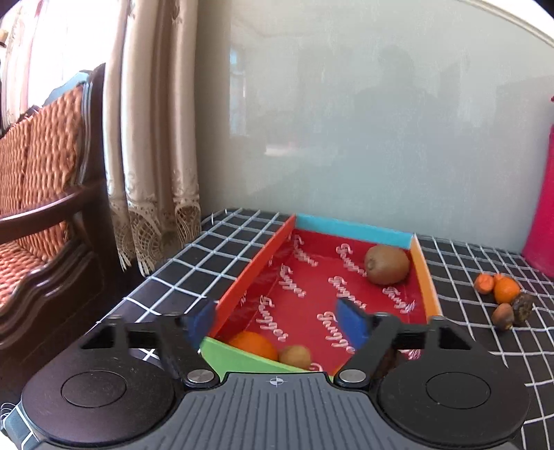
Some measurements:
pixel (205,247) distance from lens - 0.38 metres
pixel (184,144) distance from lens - 0.49 metres
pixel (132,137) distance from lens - 0.42 metres
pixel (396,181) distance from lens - 0.47 metres
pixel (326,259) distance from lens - 0.36 metres
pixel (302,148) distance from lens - 0.50 metres
